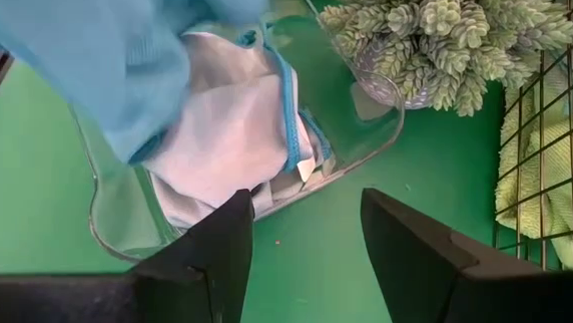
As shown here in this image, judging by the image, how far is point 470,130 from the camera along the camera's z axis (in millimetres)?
290

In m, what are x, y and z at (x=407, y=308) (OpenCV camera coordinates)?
(0.029, 0.035, 0.078)

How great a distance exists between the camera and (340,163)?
10.65 inches

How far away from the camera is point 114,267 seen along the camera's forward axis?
0.770 feet

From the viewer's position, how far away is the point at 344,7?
0.231 metres

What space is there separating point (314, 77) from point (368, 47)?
77 millimetres

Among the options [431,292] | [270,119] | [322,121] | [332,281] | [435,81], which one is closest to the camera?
[431,292]

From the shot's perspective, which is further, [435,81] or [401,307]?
[435,81]

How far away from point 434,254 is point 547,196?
229 mm

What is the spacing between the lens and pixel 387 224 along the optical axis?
8.6cm

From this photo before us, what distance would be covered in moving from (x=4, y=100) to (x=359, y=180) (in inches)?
12.15

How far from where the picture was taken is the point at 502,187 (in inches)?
10.28

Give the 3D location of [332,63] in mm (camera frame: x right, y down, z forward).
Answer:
(42, -90, 298)

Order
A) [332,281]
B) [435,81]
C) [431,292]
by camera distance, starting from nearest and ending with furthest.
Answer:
[431,292] < [435,81] < [332,281]

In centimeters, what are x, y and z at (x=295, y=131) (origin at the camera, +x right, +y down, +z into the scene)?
(0.4, -1.6, 17.6)

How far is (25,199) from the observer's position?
0.796 feet

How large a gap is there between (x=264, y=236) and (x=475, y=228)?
0.168 meters

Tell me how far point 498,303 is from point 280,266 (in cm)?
20.4

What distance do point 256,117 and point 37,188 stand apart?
0.199 meters

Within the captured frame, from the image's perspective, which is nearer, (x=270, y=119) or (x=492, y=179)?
(x=270, y=119)

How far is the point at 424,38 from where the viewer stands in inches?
7.88

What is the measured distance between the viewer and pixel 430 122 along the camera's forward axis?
29.0cm

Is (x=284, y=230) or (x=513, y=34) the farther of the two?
(x=284, y=230)
